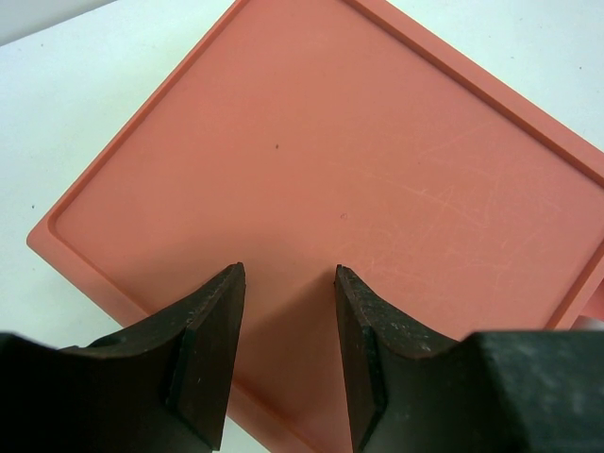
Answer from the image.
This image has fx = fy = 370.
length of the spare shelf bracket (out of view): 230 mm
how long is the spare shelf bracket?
it's 230 mm long
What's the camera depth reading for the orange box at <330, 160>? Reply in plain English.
The depth is 0.159 m.
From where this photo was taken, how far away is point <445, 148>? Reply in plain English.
Close to 0.160 m.
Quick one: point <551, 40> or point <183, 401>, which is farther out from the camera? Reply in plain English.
Point <551, 40> lies farther out.
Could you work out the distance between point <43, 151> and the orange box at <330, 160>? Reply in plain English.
They're about 0.269 m apart.
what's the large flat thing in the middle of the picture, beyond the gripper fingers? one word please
tray
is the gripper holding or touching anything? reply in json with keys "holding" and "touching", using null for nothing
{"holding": null, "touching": null}
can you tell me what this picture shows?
two black gripper fingers are open above an empty, flat orange-pink tray with raised edges, lying on a pale surface.
